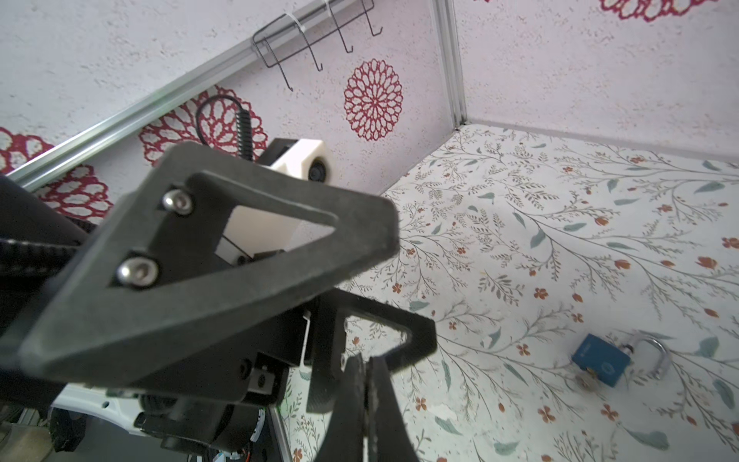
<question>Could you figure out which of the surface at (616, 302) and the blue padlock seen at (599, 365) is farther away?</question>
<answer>It would be the surface at (616, 302).</answer>
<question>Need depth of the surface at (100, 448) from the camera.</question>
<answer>It's 0.456 m away.</answer>
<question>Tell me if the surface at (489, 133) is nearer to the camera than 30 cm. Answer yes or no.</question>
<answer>no</answer>
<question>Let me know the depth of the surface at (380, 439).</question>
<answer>Its depth is about 0.060 m.</answer>
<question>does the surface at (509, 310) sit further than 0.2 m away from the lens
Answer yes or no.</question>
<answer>yes</answer>
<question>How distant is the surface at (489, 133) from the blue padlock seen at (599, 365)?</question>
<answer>About 0.522 m, straight-line.</answer>
